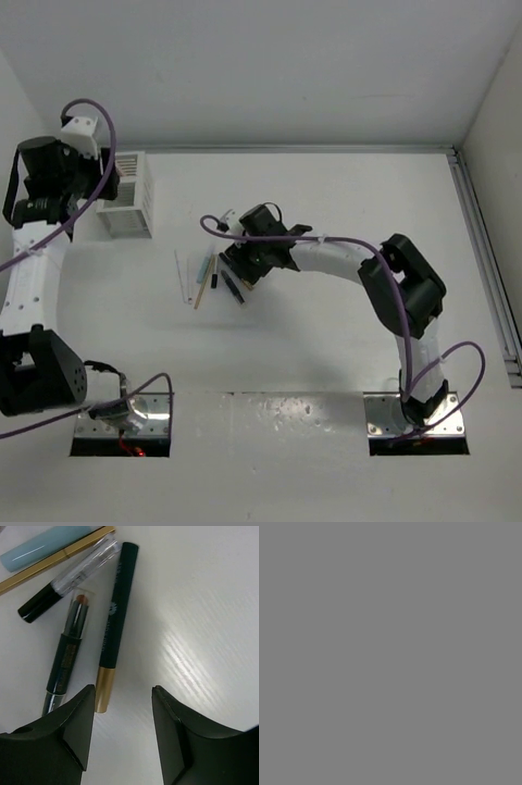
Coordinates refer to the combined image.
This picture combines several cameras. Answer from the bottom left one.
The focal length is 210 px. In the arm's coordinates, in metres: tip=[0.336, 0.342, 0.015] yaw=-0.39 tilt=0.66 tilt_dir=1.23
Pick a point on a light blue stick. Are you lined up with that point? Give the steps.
Light blue stick: at (42, 548)
Going straight down, the gripper lands at: (124, 676)
Error right in the image ≈ -0.060 m
Error up in the image ≈ 0.100 m
Image right, in the arm's axes = (cos(yaw), sin(yaw)) = (cos(-0.39), sin(-0.39)) = (0.925, -0.380)
Image up, in the arm's axes = (-sin(yaw), cos(yaw)) = (0.380, 0.925)
Move = error right × image right + error up × image up = -0.060 × (0.925, -0.380) + 0.100 × (0.380, 0.925) = (-0.017, 0.115) m
Target = tip + move = (0.336, 0.342) + (-0.017, 0.115) = (0.319, 0.457) m
Distance to move = √((-0.017)² + 0.115²) = 0.116 m
Lined up (within 0.02 m)? 0.116 ≥ 0.02, so no
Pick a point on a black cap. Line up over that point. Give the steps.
Black cap: at (40, 602)
Going straight down, the gripper lands at: (124, 676)
Error right in the image ≈ -0.064 m
Error up in the image ≈ 0.060 m
Image right, in the arm's axes = (cos(yaw), sin(yaw)) = (cos(-0.39), sin(-0.39)) = (0.925, -0.380)
Image up, in the arm's axes = (-sin(yaw), cos(yaw)) = (0.380, 0.925)
Move = error right × image right + error up × image up = -0.064 × (0.925, -0.380) + 0.060 × (0.380, 0.925) = (-0.036, 0.080) m
Target = tip + move = (0.336, 0.342) + (-0.036, 0.080) = (0.300, 0.422) m
Distance to move = √((-0.036)² + 0.080²) = 0.088 m
Lined up to begin with (within 0.02 m)? 0.088 ≥ 0.02, so no
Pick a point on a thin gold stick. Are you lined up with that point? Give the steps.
Thin gold stick: at (31, 571)
Going straight down, the gripper lands at: (124, 676)
Error right in the image ≈ -0.071 m
Error up in the image ≈ 0.083 m
Image right, in the arm's axes = (cos(yaw), sin(yaw)) = (cos(-0.39), sin(-0.39)) = (0.925, -0.380)
Image up, in the arm's axes = (-sin(yaw), cos(yaw)) = (0.380, 0.925)
Move = error right × image right + error up × image up = -0.071 × (0.925, -0.380) + 0.083 × (0.380, 0.925) = (-0.034, 0.104) m
Target = tip + move = (0.336, 0.342) + (-0.034, 0.104) = (0.302, 0.446) m
Distance to move = √((-0.034)² + 0.104²) = 0.109 m
Lined up (within 0.02 m)? 0.109 ≥ 0.02, so no
